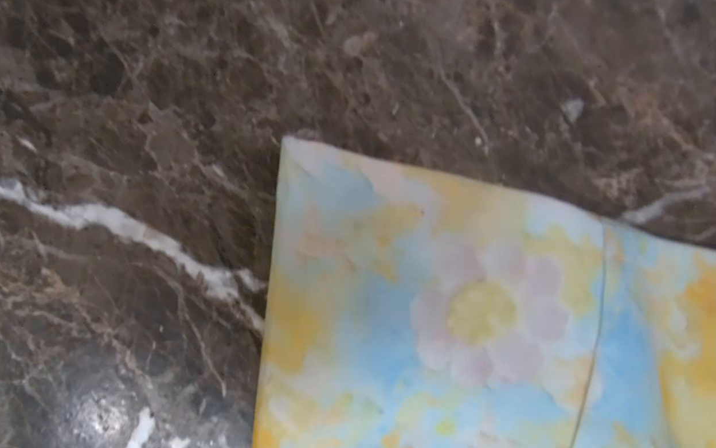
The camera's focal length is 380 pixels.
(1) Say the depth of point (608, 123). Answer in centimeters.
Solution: 16.7 cm
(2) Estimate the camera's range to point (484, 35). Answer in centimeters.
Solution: 15.5 cm
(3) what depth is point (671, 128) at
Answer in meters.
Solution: 0.174 m
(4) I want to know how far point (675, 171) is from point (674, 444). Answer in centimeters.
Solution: 9.9 cm
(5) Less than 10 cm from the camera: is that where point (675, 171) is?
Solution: No
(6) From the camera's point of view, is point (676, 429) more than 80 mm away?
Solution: Yes
